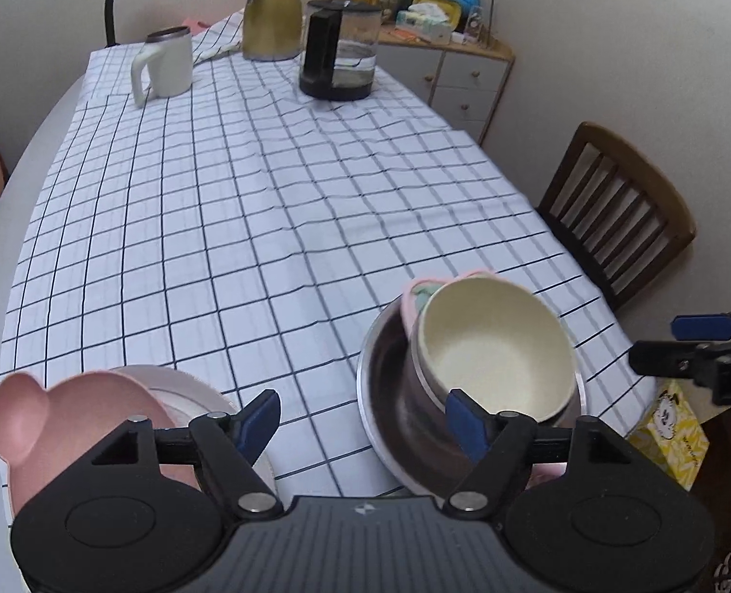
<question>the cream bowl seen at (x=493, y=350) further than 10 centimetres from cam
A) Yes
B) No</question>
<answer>A)</answer>
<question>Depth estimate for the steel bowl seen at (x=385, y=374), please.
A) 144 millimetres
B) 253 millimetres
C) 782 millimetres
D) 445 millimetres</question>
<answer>B)</answer>
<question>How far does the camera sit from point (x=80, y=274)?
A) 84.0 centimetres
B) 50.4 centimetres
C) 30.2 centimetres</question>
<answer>C)</answer>
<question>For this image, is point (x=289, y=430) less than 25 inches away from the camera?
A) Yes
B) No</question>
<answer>A)</answer>
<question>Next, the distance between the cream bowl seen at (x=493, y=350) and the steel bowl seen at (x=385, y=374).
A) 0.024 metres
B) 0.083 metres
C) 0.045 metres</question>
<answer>B)</answer>
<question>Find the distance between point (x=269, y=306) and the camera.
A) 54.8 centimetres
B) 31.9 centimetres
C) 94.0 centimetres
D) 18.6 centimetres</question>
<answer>B)</answer>
